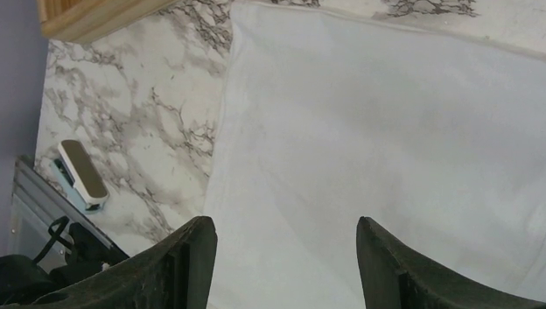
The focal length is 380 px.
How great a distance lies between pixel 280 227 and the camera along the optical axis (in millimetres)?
354

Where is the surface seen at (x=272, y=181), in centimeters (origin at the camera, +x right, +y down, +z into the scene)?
(0.0, 2.6, 35.6)

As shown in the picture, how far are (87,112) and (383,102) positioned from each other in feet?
1.363

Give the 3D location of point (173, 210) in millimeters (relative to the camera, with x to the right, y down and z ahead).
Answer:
(-114, 65, 444)

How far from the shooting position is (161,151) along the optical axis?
1.474 ft

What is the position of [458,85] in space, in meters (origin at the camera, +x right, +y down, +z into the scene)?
(0.129, -0.048, 0.259)

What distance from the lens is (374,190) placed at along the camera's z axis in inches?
11.76

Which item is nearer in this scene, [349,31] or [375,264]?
[375,264]

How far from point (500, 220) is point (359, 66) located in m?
0.153

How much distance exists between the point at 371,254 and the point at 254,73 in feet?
0.867

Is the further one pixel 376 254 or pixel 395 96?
pixel 395 96

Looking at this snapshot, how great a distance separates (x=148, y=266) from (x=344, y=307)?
26.5cm

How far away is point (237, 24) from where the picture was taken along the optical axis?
35.5 cm

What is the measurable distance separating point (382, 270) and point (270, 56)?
0.901 feet

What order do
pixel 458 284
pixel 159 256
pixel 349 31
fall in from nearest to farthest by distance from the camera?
pixel 458 284 → pixel 159 256 → pixel 349 31

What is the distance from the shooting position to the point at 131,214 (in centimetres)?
49.1

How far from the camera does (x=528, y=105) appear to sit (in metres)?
0.235

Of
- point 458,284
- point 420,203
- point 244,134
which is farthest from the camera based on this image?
point 244,134

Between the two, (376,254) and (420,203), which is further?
(420,203)

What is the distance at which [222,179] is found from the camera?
392 mm

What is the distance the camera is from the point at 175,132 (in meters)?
0.433

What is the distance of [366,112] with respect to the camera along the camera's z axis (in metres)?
0.300

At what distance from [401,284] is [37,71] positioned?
27.68 inches
